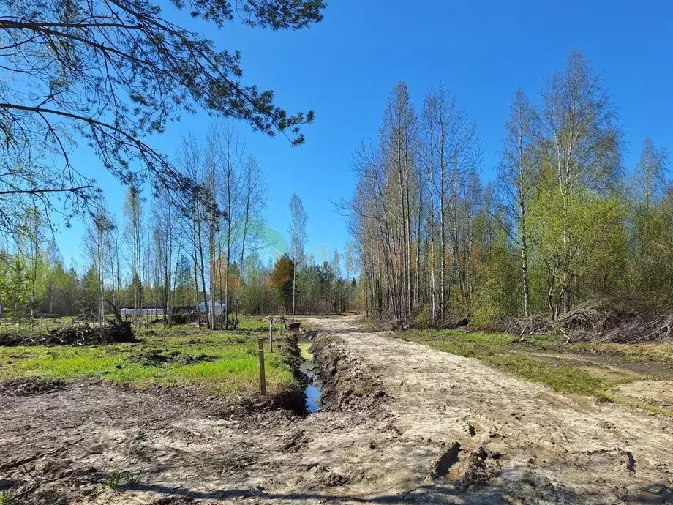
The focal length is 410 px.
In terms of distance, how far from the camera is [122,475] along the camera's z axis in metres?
4.39

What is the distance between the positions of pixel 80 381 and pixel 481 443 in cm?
1006

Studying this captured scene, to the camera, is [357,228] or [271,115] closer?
[271,115]

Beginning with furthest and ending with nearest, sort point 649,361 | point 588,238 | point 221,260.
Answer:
point 221,260 > point 588,238 > point 649,361

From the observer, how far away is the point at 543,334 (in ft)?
59.3

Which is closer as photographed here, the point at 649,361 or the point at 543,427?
the point at 543,427

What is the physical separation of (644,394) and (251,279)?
194 feet

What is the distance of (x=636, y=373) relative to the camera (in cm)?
974

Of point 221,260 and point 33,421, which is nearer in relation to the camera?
point 33,421

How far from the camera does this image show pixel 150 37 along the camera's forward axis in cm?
470

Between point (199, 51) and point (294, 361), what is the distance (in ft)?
41.1

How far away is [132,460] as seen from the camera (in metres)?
4.85

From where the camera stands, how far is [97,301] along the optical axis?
43514 mm

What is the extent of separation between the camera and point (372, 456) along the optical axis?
4.62 meters

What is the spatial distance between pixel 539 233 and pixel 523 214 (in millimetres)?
2331

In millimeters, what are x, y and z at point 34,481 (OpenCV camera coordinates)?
(-3095, 2349, 4237)

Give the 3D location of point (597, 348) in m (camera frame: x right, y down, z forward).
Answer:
(9.11, 3.34, 14.22)

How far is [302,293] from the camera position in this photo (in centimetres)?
6393

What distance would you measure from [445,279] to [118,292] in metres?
34.5

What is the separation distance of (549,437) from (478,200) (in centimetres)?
3007

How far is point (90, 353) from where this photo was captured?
17.0 m

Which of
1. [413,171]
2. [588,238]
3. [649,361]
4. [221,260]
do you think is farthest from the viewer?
[221,260]

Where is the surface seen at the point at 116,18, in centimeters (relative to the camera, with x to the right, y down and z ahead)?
(-241, -256, 459)
